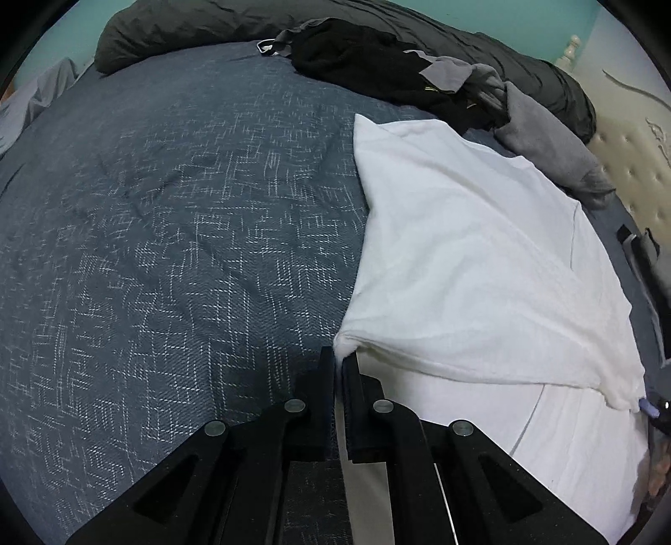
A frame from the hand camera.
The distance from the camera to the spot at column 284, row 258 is 14.4 cm.
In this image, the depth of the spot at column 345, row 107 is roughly 25.7 cm.
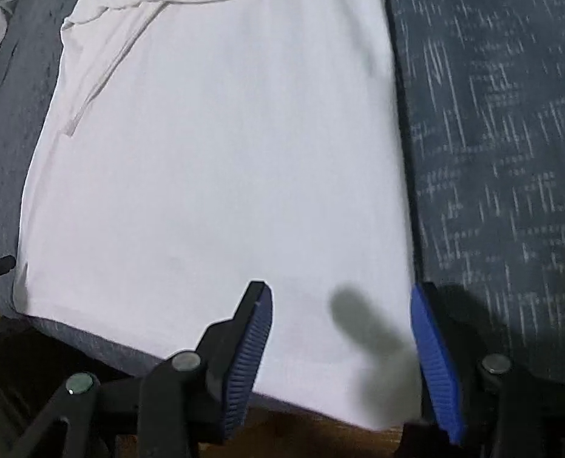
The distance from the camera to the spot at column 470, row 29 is 13.5 cm.
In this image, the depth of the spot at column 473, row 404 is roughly 7.0 cm.
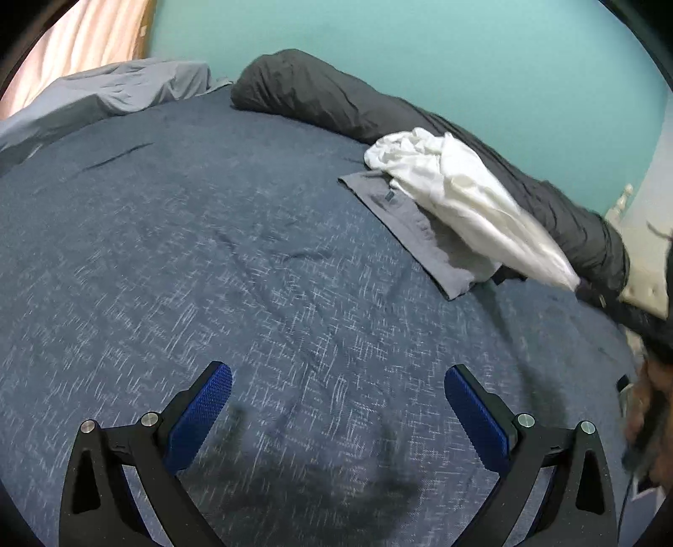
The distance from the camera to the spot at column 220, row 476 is 12.5 cm.
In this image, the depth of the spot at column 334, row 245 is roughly 32.5 cm.
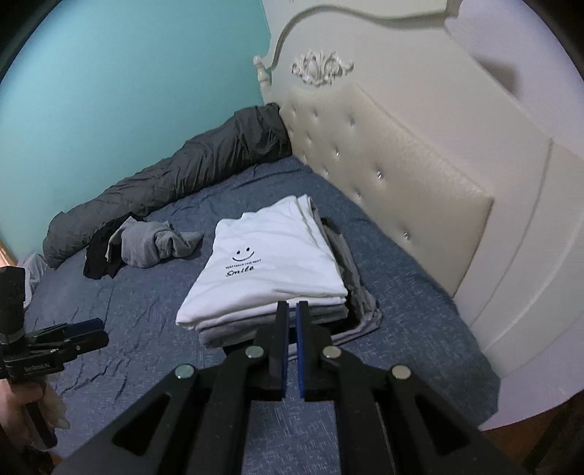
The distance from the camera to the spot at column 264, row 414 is 28.4 cm.
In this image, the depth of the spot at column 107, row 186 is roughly 104.4 cm.
